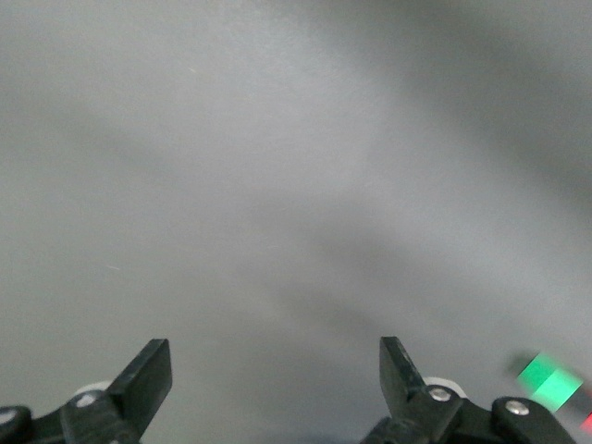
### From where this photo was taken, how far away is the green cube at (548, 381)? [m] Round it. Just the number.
0.44

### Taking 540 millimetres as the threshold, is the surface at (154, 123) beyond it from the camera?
no

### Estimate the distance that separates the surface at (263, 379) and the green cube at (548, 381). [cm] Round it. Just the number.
36

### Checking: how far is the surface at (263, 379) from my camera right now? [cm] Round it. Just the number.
48

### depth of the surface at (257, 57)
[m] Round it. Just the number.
0.38

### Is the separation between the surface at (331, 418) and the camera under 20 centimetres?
no

